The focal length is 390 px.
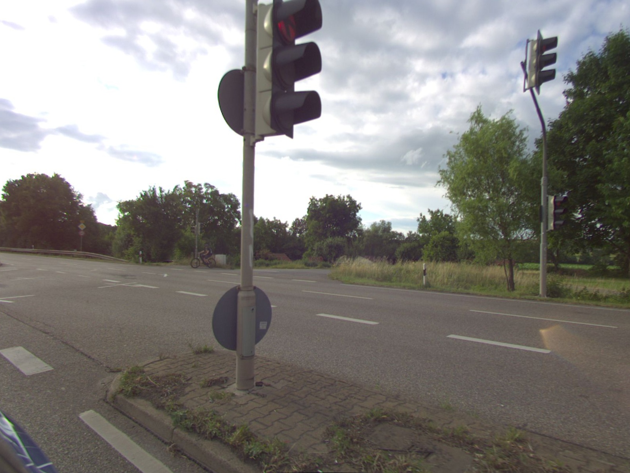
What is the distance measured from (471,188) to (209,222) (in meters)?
43.6

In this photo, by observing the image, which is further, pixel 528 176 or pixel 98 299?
pixel 528 176

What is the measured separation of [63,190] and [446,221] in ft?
208

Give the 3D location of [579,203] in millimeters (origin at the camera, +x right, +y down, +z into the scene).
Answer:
(11956, -1426, 17444)

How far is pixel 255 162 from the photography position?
3565 mm

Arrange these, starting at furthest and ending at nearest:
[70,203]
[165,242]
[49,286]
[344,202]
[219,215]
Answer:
[344,202]
[70,203]
[219,215]
[165,242]
[49,286]

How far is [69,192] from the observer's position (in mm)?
61634

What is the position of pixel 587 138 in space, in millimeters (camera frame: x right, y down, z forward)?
(12601, -4388, 17824)

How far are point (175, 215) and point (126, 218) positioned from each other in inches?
220

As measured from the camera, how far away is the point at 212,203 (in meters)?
59.3

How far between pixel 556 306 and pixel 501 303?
4.77 feet

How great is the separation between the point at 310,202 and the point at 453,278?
48.6 meters

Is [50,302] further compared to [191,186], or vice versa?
[191,186]

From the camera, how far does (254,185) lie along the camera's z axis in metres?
3.53

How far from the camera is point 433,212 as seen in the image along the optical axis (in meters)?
71.6

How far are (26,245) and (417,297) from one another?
2852 inches

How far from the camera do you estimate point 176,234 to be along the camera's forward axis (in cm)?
3710

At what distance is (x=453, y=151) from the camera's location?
18.9m

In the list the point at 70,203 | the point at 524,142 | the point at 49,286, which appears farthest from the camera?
the point at 70,203

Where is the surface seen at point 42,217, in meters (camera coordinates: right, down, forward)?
(-41.73, -2.76, 61.19)

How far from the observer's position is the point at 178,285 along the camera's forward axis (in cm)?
1534

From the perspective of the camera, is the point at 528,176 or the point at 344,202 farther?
the point at 344,202

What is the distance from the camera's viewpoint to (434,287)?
15.6 meters
